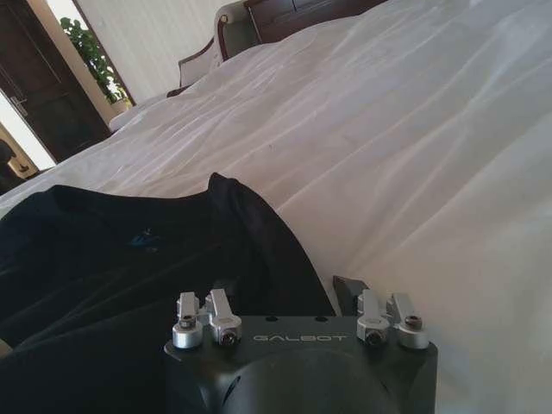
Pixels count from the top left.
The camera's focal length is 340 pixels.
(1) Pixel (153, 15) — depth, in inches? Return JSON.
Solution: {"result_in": 136.8}
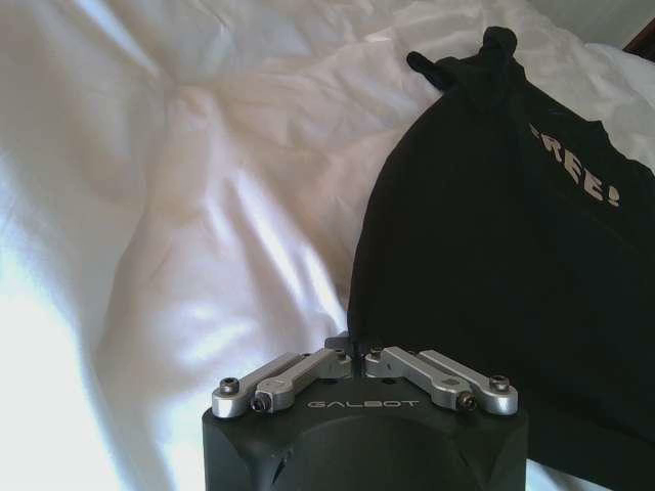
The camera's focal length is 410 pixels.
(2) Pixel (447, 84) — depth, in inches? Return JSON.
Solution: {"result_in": 18.2}
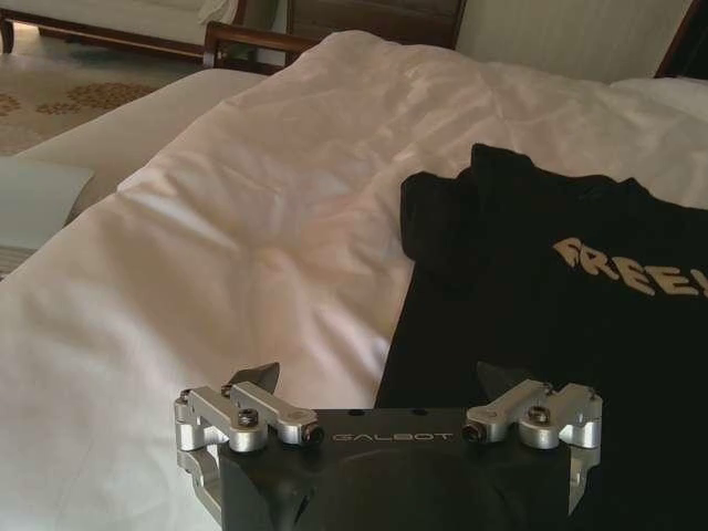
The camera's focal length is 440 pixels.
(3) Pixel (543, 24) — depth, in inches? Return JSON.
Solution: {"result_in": 122.7}
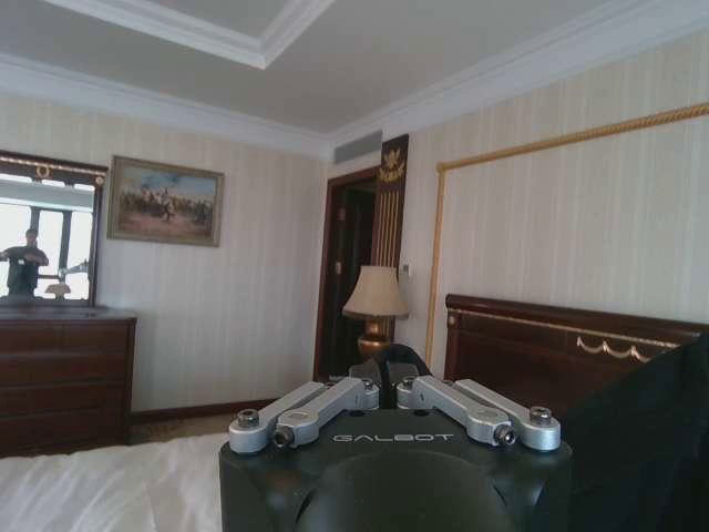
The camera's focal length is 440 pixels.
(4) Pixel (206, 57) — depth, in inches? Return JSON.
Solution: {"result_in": 100.1}
